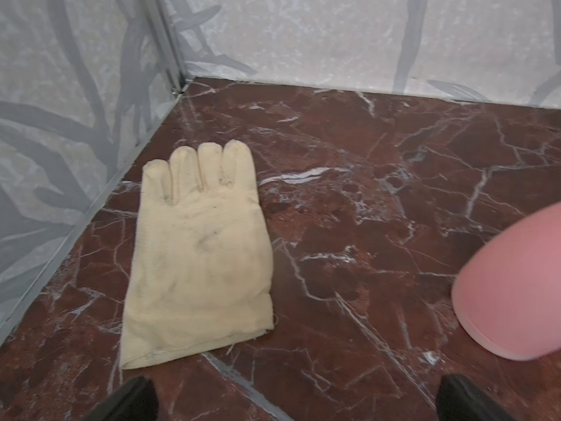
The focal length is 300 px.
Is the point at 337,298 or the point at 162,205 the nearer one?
the point at 337,298

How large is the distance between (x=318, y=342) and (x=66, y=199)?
1.186 feet

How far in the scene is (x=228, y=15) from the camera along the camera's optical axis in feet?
1.565

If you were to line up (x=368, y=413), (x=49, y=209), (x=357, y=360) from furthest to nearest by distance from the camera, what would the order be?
(x=49, y=209) > (x=357, y=360) > (x=368, y=413)

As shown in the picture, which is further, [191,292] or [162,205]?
[162,205]

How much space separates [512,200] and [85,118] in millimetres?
538

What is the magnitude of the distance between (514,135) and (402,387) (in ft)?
1.143

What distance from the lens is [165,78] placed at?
0.549 m

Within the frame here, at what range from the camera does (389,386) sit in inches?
8.97

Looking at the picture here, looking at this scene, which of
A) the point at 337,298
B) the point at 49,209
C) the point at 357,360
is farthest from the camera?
the point at 49,209

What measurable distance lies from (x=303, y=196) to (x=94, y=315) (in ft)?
0.779

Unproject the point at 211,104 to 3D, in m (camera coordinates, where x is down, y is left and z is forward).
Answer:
(-0.154, 0.107, 0.476)

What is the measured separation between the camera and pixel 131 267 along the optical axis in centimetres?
31.3

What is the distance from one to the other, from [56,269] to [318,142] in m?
0.329

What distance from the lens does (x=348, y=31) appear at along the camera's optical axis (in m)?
0.450

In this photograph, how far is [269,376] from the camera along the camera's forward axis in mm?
240

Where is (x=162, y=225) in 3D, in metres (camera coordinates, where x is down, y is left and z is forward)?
(0.016, 0.128, 0.332)

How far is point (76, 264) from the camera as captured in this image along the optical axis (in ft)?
1.051

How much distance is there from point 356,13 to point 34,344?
0.523 meters

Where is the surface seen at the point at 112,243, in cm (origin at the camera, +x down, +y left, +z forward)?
(3.4, 18.2, 33.3)

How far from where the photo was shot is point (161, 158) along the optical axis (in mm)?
410

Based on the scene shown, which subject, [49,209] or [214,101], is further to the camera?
[214,101]

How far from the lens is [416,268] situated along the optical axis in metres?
0.285
